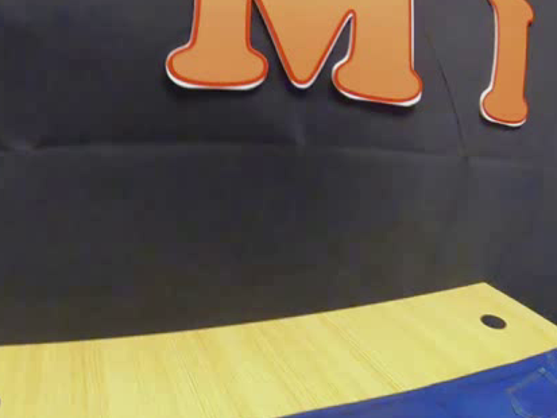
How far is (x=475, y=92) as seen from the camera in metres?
0.685

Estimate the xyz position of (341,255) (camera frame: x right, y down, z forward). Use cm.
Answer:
(10.4, 8.0, 68.6)

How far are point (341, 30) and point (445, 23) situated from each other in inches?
8.99

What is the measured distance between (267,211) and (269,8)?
0.992 feet

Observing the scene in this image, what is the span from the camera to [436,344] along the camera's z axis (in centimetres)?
67.6

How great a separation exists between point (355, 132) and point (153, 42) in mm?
303

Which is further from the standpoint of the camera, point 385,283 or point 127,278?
point 385,283

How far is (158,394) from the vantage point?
48.3 centimetres

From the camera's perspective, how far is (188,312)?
612 mm

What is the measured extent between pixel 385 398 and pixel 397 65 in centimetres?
50.5

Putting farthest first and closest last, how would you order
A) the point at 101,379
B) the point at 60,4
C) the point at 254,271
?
1. the point at 254,271
2. the point at 101,379
3. the point at 60,4

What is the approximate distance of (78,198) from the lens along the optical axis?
0.480 m

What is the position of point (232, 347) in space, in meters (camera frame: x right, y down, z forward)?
(-0.060, 0.231, 0.607)

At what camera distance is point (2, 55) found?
0.378 m

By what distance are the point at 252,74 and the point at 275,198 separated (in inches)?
7.53

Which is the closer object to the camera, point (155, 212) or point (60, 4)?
point (60, 4)

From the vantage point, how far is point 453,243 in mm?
801

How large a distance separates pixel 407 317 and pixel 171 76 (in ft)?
2.010

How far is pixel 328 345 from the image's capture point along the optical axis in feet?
2.103

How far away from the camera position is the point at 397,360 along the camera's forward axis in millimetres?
621

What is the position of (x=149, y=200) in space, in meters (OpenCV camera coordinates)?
(-0.159, -0.014, 0.519)

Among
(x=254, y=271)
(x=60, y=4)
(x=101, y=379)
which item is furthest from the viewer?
(x=254, y=271)

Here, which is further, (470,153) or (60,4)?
(470,153)
